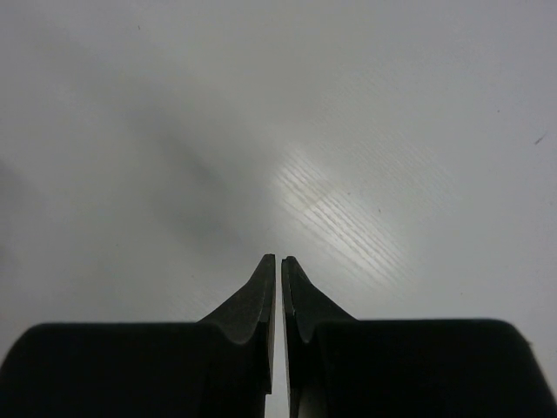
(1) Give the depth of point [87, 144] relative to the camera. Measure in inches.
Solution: 10.6 in from the camera.
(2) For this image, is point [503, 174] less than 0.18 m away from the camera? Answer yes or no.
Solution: No
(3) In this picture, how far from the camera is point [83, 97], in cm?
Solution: The camera is 26.5 cm from point [83, 97].
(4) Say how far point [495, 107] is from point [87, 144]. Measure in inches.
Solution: 13.3 in or so.
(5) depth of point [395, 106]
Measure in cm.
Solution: It's about 28.1 cm away.
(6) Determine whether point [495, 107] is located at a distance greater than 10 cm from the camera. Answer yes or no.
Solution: Yes
